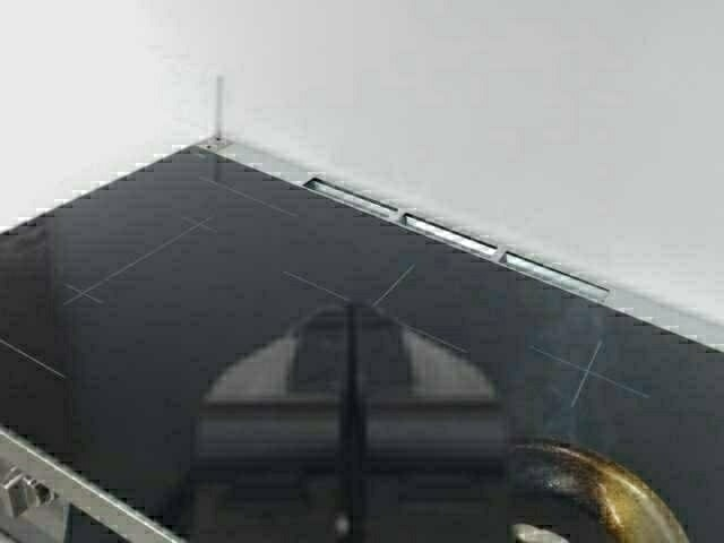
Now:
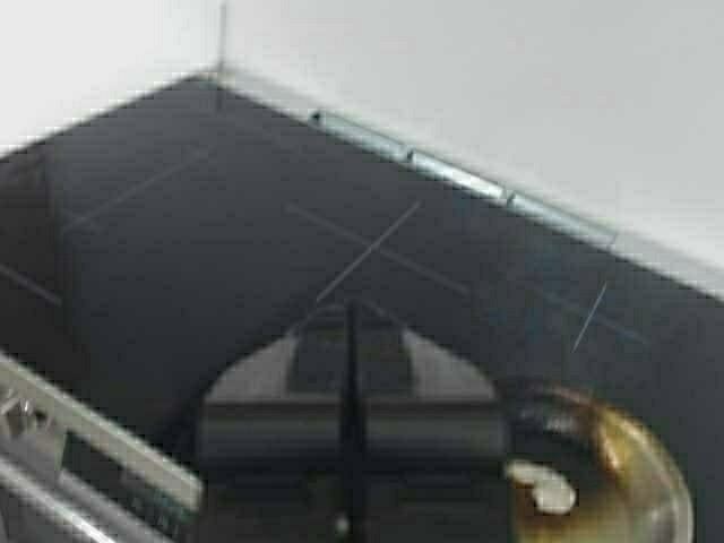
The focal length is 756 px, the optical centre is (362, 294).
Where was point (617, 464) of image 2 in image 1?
[617, 518]
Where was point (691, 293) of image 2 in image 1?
[692, 347]
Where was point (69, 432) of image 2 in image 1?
[70, 505]
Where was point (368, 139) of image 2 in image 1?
[360, 202]
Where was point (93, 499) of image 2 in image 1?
out of view
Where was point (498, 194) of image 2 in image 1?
[490, 254]
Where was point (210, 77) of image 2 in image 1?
[209, 150]
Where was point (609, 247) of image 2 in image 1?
[602, 301]
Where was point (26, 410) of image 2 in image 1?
[29, 483]
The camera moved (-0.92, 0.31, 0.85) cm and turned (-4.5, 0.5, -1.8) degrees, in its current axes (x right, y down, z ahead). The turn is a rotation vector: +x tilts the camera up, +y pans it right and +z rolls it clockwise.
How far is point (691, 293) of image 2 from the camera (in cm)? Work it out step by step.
In image 1: (692, 347)
Lens distortion: small
Corrected for the turn = (692, 347) rotated by (4.5, -0.5, 1.8) degrees = (682, 298)
Shift in x = 682 - 691 = -9 px, too small to triangulate
Depth by eye ~ 84.9 cm
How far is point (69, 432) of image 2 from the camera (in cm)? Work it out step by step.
In image 1: (70, 505)
Lens distortion: small
Corrected for the turn = (70, 505) rotated by (4.5, -0.5, 1.8) degrees = (62, 434)
Shift in x = 62 - 69 = -7 px, too small to triangulate
Depth by eye ~ 64.1 cm
